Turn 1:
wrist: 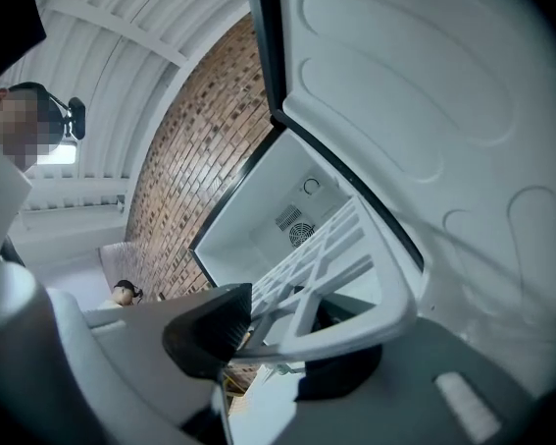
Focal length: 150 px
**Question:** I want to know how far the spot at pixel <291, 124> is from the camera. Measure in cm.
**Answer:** 16.6

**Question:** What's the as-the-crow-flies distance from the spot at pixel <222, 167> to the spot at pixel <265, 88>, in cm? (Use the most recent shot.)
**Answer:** 64.0

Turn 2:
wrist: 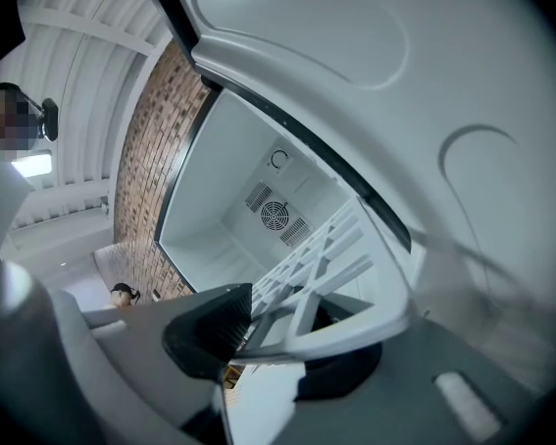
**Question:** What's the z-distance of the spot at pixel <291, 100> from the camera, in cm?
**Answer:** 7.1

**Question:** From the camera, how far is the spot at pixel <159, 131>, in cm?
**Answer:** 63.9

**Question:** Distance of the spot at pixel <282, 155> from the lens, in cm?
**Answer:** 35.2

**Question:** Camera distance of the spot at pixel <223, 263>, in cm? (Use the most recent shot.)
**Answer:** 40.3

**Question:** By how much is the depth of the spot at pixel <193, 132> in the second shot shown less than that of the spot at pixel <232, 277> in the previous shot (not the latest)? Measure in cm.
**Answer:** 20.5

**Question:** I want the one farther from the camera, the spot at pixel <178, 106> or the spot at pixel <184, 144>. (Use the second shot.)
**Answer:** spot at pixel <178, 106>

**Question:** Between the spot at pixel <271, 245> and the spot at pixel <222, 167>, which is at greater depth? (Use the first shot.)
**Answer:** spot at pixel <222, 167>

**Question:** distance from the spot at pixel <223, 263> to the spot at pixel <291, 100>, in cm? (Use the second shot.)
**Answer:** 41.5

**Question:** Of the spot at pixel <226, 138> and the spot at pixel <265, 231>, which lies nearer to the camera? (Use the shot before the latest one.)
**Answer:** spot at pixel <265, 231>

